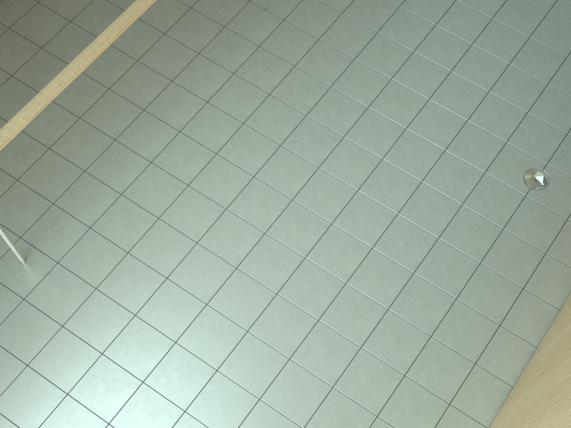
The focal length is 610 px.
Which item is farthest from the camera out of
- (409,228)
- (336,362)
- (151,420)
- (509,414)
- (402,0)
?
(402,0)

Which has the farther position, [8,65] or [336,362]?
[8,65]

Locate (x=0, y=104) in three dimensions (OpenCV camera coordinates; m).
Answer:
(-2.04, -0.74, 4.74)

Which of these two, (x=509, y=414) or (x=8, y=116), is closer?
(x=509, y=414)

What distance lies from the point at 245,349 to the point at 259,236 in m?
0.82

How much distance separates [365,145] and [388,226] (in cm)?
67

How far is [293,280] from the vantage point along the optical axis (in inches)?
158

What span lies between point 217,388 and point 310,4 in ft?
10.5

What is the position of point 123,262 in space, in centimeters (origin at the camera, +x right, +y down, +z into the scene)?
(-106, 31, 405)

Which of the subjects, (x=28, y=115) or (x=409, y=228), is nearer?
(x=28, y=115)

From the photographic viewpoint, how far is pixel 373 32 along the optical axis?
206 inches

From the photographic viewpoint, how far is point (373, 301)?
3933 millimetres

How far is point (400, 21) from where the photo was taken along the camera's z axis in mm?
5300

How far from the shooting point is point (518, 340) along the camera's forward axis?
380 centimetres

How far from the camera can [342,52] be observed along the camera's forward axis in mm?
5105

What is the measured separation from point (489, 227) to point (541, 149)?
2.58ft

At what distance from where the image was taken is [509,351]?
3761 mm

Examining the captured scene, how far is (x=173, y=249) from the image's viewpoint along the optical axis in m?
4.11

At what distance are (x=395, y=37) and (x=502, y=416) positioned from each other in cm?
309

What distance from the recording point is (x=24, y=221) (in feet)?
13.8

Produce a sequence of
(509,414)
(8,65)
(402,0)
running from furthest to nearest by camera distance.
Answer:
(402,0) > (8,65) > (509,414)

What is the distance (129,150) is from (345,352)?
6.89 feet

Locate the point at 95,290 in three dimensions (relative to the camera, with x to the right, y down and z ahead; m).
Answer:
(-1.22, 0.48, 3.92)
